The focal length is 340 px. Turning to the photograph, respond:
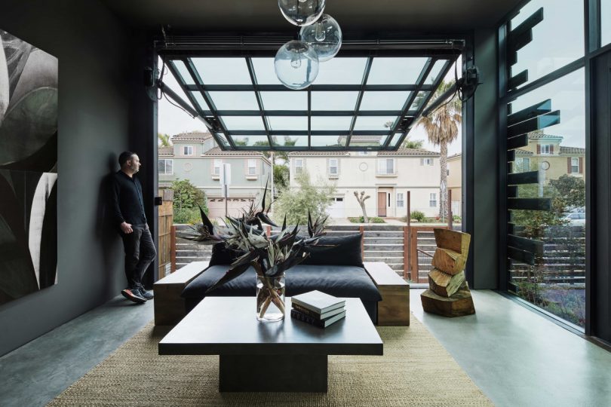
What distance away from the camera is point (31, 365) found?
2.07 metres

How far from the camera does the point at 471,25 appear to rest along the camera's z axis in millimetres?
3758

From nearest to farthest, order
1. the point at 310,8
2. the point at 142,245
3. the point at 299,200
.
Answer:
1. the point at 310,8
2. the point at 142,245
3. the point at 299,200

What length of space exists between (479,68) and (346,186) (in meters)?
7.34

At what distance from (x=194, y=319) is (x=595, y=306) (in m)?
2.86

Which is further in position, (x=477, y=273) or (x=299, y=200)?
(x=299, y=200)

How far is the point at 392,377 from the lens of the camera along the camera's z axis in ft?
6.31

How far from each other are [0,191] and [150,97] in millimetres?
1883

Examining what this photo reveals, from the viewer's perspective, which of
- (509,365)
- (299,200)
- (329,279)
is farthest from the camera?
(299,200)

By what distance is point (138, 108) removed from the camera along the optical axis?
3871mm

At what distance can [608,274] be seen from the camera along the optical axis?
2441 millimetres

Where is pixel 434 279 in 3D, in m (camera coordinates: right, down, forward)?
(1.19, 0.70, 3.10)

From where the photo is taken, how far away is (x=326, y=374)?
1.76m

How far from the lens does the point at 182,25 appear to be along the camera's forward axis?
12.2 ft

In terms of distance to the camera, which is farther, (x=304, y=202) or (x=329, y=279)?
(x=304, y=202)

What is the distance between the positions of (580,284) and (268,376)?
260cm

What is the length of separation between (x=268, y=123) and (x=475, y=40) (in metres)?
2.66

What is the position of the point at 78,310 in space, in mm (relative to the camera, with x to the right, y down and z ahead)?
(-1988, 940, 2951)

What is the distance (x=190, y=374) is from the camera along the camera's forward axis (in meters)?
1.95

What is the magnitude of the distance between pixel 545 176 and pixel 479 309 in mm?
1379

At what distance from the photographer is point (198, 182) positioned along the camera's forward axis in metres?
10.4

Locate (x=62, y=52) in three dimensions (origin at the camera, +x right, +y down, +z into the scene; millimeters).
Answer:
(-1991, -1238, 2764)

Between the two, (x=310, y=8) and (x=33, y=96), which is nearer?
(x=310, y=8)
